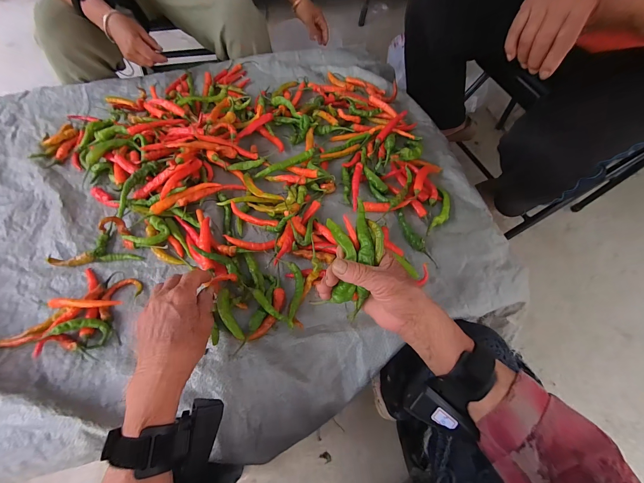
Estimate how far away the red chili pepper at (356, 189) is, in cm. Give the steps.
Opposite edges: (360, 162), (353, 210)
Physical span ≈ 8.9 cm
Apparent span = √((360 - 353)² + (210 - 162)²) = 49 px
Focal length ≈ 280 px
Depth = focal length · physical span / apparent span = 280 · 8.9 / 49 = 50.9 cm
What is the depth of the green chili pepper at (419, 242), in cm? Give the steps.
Opposite edges: (396, 213), (437, 267)
Physical span ≈ 11.2 cm
Apparent span = √((437 - 396)² + (267 - 213)²) = 68 px
Depth = focal length · physical span / apparent span = 280 · 11.2 / 68 = 46.1 cm
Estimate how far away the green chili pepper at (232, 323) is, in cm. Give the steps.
Opposite edges: (219, 290), (240, 348)
Physical span ≈ 8.3 cm
Apparent span = √((240 - 219)² + (348 - 290)²) = 62 px
Depth = focal length · physical span / apparent span = 280 · 8.3 / 62 = 37.5 cm
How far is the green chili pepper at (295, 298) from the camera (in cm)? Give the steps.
Opposite edges: (292, 262), (292, 326)
Physical span ≈ 9.3 cm
Apparent span = 326 - 262 = 64 px
Depth = focal length · physical span / apparent span = 280 · 9.3 / 64 = 40.7 cm
